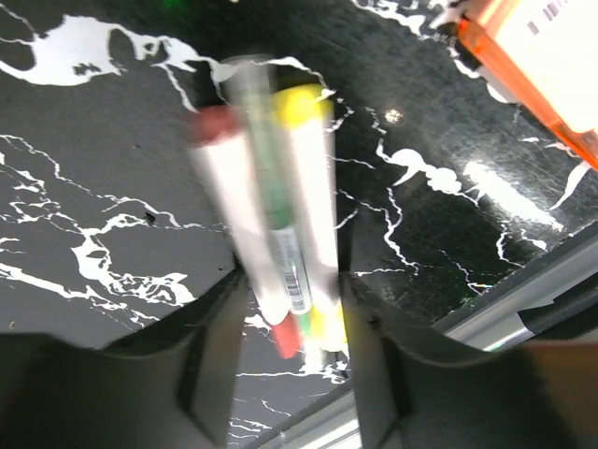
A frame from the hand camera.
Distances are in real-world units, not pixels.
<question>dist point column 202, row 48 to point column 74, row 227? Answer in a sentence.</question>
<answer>I'd say 8.2 cm.</answer>
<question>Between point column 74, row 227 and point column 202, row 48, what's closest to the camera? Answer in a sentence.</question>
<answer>Point column 202, row 48 is in front.</answer>
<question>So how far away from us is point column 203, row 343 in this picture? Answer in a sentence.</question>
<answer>I'd say 7.4 cm.</answer>
